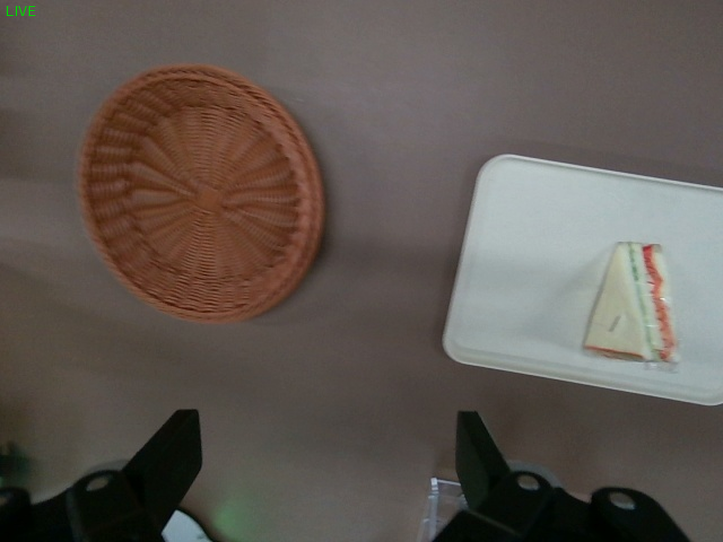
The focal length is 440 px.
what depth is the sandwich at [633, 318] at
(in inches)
Roughly 21.3 in.
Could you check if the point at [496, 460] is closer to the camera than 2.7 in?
no
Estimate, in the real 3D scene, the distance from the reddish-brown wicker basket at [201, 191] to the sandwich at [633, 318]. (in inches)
approx 21.9 in
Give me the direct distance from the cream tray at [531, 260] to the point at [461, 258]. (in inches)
Just about 3.3 in.
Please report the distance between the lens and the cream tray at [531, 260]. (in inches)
About 21.1 in from the camera.
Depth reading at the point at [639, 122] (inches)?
It's 19.1 in away.
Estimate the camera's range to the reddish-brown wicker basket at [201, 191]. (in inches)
Around 21.2 in.
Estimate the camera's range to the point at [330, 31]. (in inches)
19.3 in, roughly.
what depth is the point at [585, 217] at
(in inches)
Its depth is about 20.4 in.
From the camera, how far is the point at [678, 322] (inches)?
I'd say 21.2 in.
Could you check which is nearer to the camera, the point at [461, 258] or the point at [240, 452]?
The point at [461, 258] is the nearer one.
